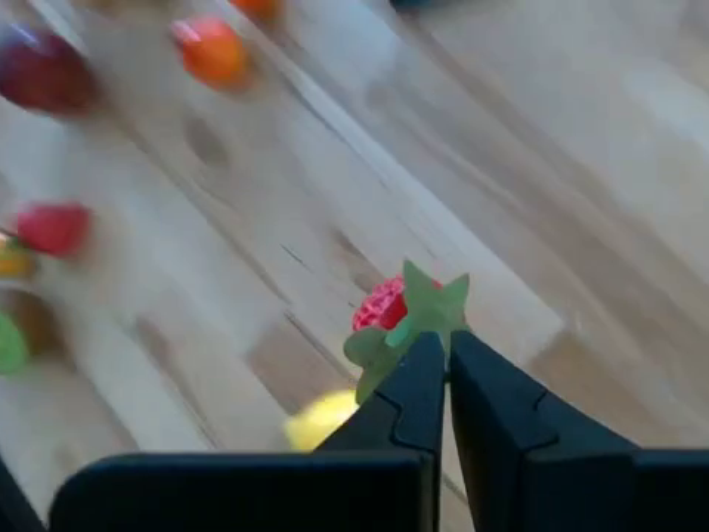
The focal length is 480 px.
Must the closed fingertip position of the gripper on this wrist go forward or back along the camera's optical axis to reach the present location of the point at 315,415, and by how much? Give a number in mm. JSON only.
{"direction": "forward", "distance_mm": 104}

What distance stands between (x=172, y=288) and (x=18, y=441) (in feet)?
0.534

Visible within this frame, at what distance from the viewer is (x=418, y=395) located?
0.237ft

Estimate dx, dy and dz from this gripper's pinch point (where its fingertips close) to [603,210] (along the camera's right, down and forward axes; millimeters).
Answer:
(82, -42, 83)

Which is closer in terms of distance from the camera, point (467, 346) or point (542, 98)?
point (467, 346)

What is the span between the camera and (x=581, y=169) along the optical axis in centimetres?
19.4

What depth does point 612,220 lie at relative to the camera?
7.45 inches

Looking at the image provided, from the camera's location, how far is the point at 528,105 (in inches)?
8.02

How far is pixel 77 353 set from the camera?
315mm

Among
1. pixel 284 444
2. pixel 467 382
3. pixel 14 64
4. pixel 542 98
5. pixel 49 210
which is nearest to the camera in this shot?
pixel 467 382

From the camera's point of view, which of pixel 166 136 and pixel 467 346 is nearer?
pixel 467 346

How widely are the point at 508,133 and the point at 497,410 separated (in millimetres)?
168

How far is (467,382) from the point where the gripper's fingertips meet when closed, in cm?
2.8

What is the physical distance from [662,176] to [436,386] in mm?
164

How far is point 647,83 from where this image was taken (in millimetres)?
184

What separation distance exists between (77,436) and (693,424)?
33.8 cm

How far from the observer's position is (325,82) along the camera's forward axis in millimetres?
244

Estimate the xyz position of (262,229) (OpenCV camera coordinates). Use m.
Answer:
(-0.048, -0.019, 0.260)

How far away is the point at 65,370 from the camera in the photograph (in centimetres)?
31.9

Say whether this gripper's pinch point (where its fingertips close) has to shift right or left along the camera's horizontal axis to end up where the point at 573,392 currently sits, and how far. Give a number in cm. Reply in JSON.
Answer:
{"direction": "right", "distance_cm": 7.1}

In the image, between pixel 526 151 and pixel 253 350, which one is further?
pixel 253 350

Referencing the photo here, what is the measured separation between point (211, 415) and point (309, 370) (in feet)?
0.222

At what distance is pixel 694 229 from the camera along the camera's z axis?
0.579 ft

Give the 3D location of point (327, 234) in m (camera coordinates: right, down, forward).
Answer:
(-0.013, -0.016, 0.244)

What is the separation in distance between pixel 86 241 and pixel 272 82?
0.509 ft

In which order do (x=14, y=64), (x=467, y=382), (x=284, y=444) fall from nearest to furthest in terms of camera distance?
1. (x=467, y=382)
2. (x=284, y=444)
3. (x=14, y=64)

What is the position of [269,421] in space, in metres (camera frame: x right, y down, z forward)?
(-0.044, 0.082, 0.257)
